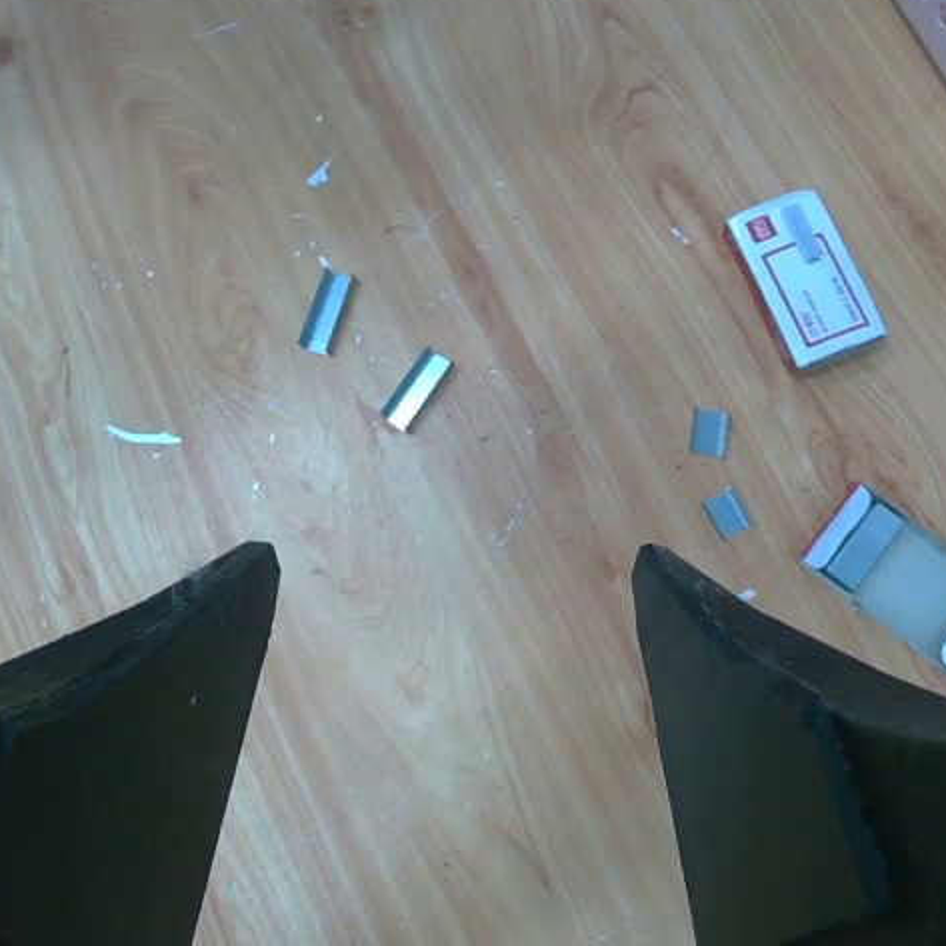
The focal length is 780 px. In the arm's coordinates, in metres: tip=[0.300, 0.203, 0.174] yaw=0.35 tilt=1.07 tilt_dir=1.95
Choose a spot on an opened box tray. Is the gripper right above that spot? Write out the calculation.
Opened box tray: pixel (907, 579)
Spot straight below the gripper: (486, 593)
Offset right in the picture ≈ 0.161 m
Offset up in the picture ≈ 0.005 m
Picture right, in the arm's axes = (cos(yaw), sin(yaw)) = (cos(0.35), sin(0.35)) = (0.939, 0.343)
Picture up, in the arm's axes = (-sin(yaw), cos(yaw)) = (-0.343, 0.939)
Move = offset right × picture right + offset up × picture up = 0.161 × (0.939, 0.343) + 0.005 × (-0.343, 0.939) = (0.149, 0.060) m
New position = tip + move = (0.300, 0.203) + (0.149, 0.060) = (0.449, 0.263) m
Distance to move = √(0.149² + 0.060²) = 0.161 m
Lined up (within 0.02 m)? 0.161 ≥ 0.02, so no
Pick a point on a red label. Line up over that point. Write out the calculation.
Red label: pixel (763, 229)
Spot straight below the gripper: (486, 593)
Offset right in the picture ≈ 0.111 m
Offset up in the picture ≈ 0.145 m
Picture right, in the arm's axes = (cos(yaw), sin(yaw)) = (cos(0.35), sin(0.35)) = (0.939, 0.343)
Picture up, in the arm's axes = (-sin(yaw), cos(yaw)) = (-0.343, 0.939)
Move = offset right × picture right + offset up × picture up = 0.111 × (0.939, 0.343) + 0.145 × (-0.343, 0.939) = (0.054, 0.174) m
New position = tip + move = (0.300, 0.203) + (0.054, 0.174) = (0.354, 0.377) m
Distance to move = √(0.054² + 0.174²) = 0.182 m
Lined up already (within 0.02 m)? 0.182 ≥ 0.02, so no
